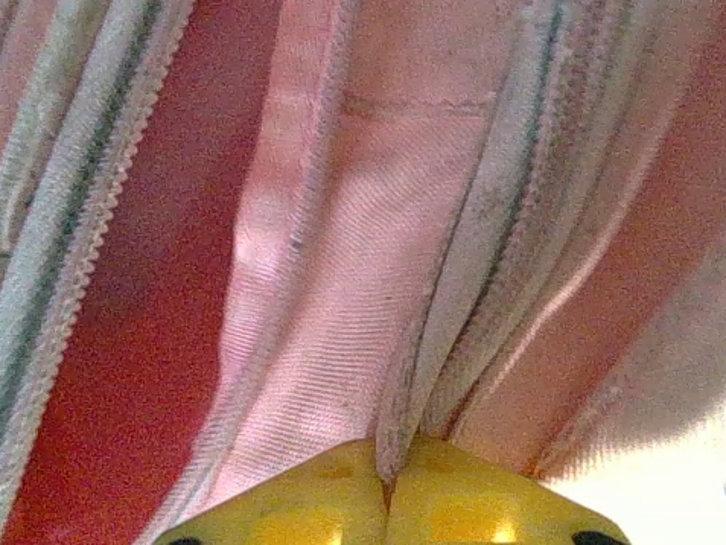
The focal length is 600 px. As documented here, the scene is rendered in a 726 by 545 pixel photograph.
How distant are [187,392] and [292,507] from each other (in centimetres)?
7.5

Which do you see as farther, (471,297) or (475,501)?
(471,297)

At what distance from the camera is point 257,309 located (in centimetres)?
12.8

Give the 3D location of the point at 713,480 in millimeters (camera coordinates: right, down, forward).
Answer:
(66, 39, 112)

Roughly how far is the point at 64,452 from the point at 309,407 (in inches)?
2.78

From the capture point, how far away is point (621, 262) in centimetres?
10.8

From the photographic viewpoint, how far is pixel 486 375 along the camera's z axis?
105 millimetres

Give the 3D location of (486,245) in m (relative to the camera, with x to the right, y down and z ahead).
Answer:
(0.020, -0.004, 0.098)

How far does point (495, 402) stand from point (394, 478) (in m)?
0.036

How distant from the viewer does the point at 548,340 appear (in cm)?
10.8

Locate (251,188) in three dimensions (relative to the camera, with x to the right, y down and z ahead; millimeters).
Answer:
(-24, -19, 131)

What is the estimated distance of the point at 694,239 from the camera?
108 millimetres

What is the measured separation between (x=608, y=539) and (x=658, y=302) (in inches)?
2.40

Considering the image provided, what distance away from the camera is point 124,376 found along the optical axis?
5.69 inches

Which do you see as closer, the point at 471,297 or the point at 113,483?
the point at 471,297

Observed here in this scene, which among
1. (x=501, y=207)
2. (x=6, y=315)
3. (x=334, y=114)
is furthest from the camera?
(x=6, y=315)

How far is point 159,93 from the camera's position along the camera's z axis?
0.136m

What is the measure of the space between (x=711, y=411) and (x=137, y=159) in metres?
0.132

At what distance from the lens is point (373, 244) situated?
0.115m

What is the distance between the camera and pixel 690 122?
0.335 ft

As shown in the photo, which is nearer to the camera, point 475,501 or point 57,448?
point 475,501

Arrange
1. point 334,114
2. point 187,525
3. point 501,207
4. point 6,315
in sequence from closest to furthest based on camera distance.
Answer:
point 187,525 < point 501,207 < point 334,114 < point 6,315
